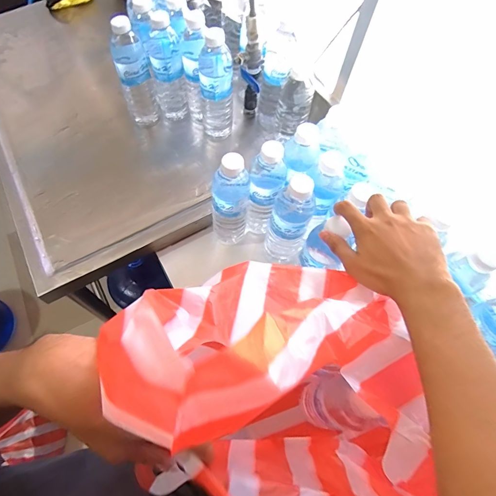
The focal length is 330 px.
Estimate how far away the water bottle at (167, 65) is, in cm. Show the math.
Endpoints: (156, 9), (176, 121)
Actual span: about 22.2 cm
Apparent span = sqrt((176 - 156)^2 + (121 - 9)^2) = 114 px
Distance from the camera = focal length * actual span / apparent span = 330 * 22.2 / 114 = 64.3 cm
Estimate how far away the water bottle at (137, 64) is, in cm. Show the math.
Endpoints: (116, 15), (151, 125)
Actual span: about 22.8 cm
Apparent span = sqrt((151 - 116)^2 + (125 - 15)^2) = 115 px
Distance from the camera = focal length * actual span / apparent span = 330 * 22.8 / 115 = 65.4 cm
